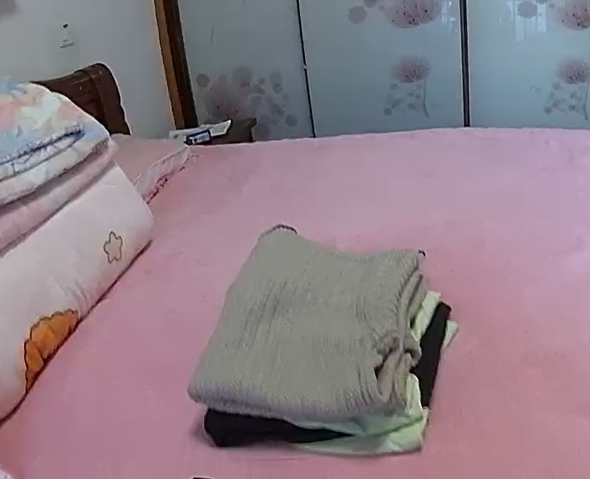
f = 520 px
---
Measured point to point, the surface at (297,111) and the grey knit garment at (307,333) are 1.9 metres apart.
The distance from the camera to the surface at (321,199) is 1.2 metres.
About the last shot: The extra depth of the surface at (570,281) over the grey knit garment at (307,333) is 0.1 metres.
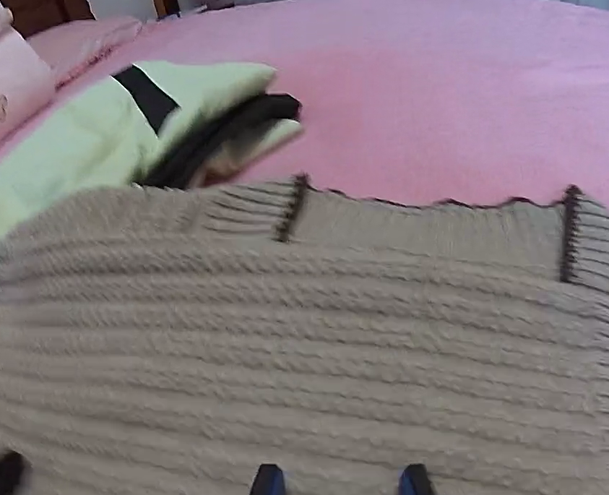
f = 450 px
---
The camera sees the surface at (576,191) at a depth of 0.2 metres.
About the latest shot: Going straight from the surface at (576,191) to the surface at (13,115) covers 0.9 metres.
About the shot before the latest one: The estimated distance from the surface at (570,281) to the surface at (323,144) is 1.0 metres.
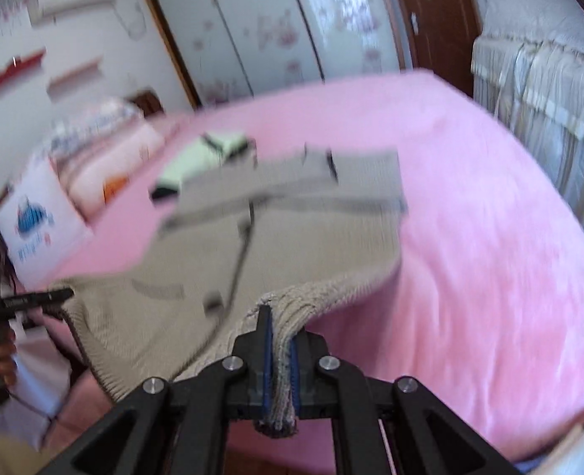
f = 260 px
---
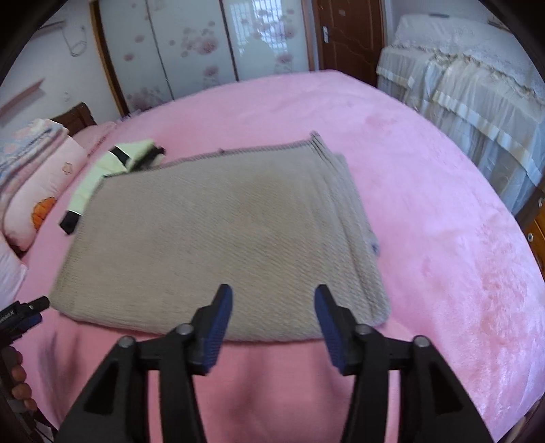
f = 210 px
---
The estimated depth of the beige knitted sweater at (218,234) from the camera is 0.3 metres.
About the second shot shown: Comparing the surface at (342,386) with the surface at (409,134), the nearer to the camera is the surface at (342,386).
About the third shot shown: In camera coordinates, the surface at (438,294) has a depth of 0.3 metres.
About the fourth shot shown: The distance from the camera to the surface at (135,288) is 0.2 metres.
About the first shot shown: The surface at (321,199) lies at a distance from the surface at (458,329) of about 0.6 metres.
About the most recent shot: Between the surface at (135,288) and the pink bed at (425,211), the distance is 0.4 metres.
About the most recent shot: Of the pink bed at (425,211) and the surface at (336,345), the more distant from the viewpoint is the pink bed at (425,211).
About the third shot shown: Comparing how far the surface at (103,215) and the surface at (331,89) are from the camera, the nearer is the surface at (103,215).
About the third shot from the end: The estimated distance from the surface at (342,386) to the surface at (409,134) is 0.2 metres.
